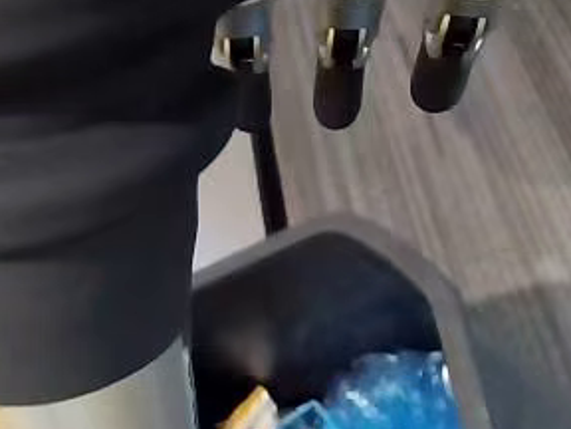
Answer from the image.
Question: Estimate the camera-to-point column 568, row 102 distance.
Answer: Approx. 63.4 cm.

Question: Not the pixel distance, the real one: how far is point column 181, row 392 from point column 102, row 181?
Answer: Approx. 3.0 cm.

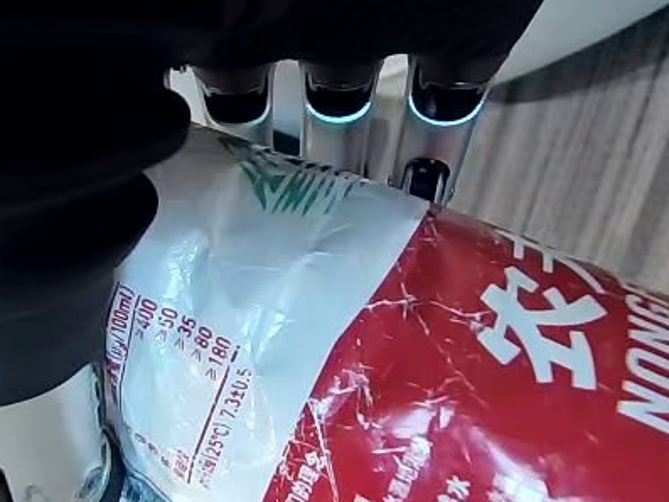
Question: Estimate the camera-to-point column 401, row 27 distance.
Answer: Approx. 8.1 cm.

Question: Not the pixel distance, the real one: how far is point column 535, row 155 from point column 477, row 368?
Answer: Approx. 84.4 cm.

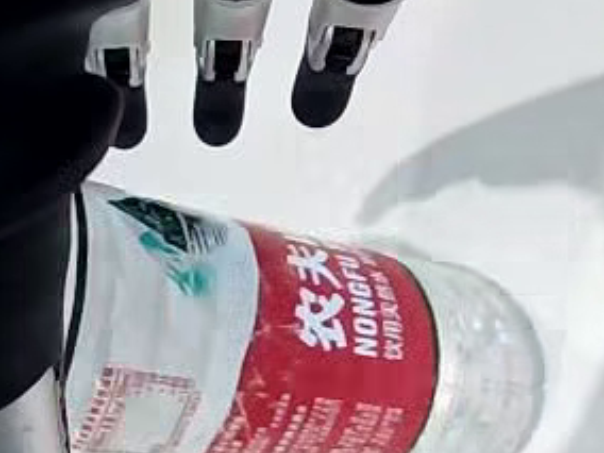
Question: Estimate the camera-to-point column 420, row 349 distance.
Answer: Approx. 16.3 cm.

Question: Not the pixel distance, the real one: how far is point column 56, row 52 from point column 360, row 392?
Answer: Approx. 11.2 cm.

